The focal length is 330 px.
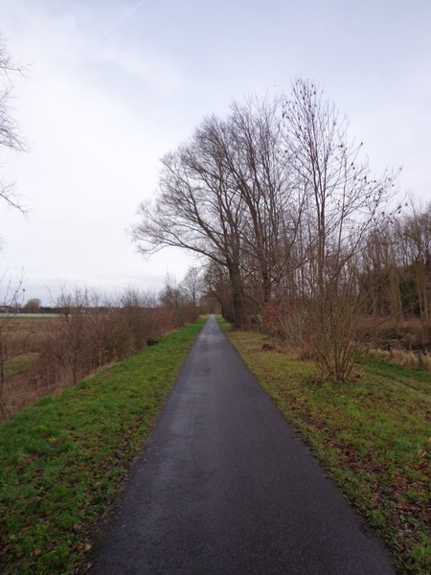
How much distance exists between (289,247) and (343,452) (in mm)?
7636

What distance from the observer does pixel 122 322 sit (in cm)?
1539

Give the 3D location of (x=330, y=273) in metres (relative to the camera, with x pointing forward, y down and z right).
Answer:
(7.89, -0.33, 2.74)

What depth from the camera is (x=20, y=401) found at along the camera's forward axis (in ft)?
27.9

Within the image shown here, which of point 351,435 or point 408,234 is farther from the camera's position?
point 408,234

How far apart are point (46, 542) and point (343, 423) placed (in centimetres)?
452

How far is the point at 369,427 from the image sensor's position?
206 inches

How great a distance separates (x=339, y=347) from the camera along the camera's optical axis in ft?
26.5

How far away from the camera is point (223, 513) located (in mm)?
3143

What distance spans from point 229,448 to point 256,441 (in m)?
0.48

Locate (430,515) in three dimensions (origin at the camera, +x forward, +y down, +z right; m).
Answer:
(3.10, 2.12, 2.01)

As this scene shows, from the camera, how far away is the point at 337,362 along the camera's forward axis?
808cm

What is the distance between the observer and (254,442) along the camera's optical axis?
4.89 meters

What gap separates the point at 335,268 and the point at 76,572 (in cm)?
706

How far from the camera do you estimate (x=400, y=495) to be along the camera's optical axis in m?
3.42

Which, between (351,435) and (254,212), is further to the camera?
(254,212)

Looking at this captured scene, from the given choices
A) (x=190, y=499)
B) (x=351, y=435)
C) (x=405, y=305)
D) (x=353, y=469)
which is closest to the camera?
(x=190, y=499)

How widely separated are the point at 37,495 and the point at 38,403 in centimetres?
401

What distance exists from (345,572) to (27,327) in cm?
895

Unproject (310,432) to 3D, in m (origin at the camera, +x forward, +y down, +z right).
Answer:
(5.27, 2.30, 1.51)

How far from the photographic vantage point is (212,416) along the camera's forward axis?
620cm

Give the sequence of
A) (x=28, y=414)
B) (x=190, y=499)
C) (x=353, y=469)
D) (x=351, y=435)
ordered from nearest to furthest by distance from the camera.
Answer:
(x=190, y=499), (x=353, y=469), (x=351, y=435), (x=28, y=414)
